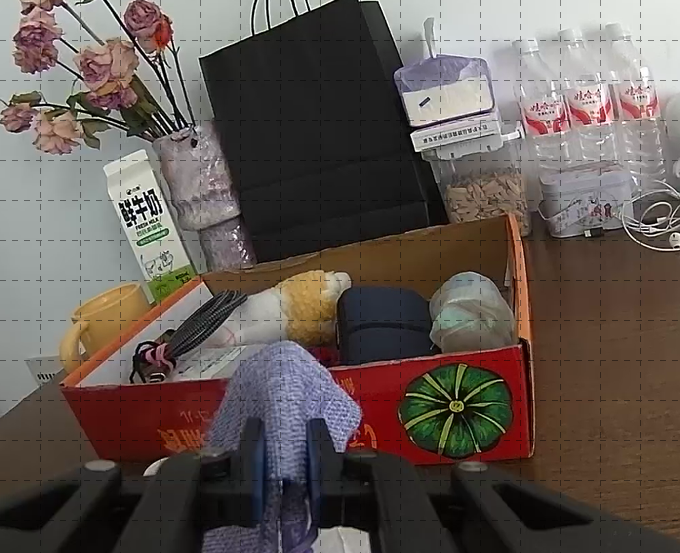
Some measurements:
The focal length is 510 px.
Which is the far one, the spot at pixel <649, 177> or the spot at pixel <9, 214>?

spot at pixel <9, 214>

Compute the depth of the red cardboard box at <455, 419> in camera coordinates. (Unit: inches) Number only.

9.8

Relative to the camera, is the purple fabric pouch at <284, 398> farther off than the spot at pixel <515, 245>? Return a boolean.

False

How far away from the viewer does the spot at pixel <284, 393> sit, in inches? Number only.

5.5

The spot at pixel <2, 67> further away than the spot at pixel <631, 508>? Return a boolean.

True

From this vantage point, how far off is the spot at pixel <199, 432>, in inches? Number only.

12.0

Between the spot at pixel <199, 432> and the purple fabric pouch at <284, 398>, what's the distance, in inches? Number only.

7.6

